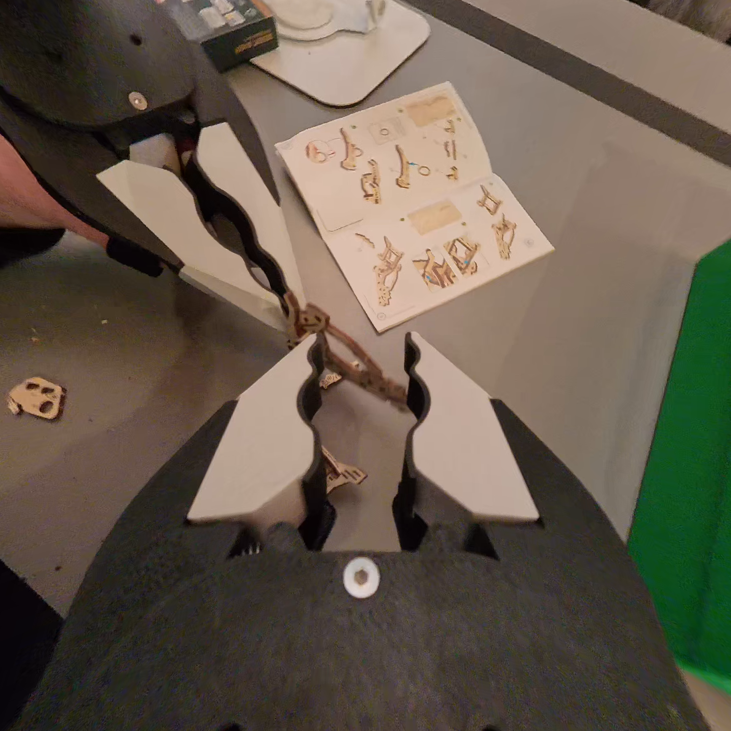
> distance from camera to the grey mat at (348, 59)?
approximately 297 millimetres
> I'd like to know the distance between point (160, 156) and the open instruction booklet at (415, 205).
approximately 177 millimetres
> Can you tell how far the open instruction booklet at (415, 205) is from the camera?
approximately 250 millimetres
